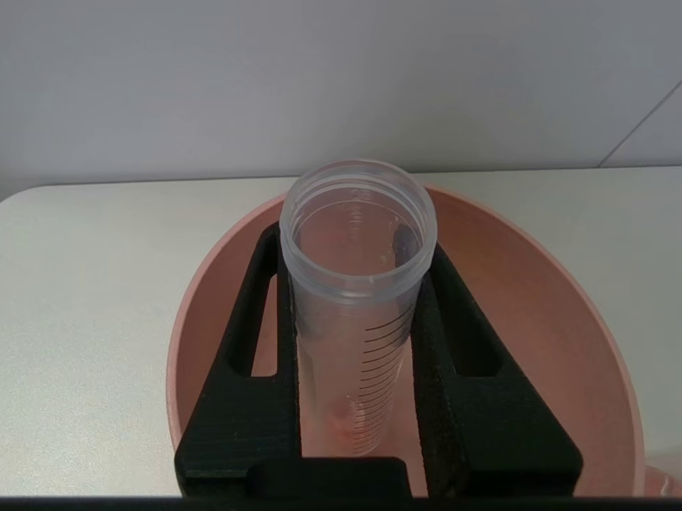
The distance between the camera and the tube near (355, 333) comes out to 10.7 cm.
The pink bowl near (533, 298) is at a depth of 18.4 cm.
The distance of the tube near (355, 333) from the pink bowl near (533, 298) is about 10.5 cm.
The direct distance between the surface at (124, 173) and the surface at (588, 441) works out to 24.2 cm.
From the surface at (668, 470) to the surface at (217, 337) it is 22.3 cm.
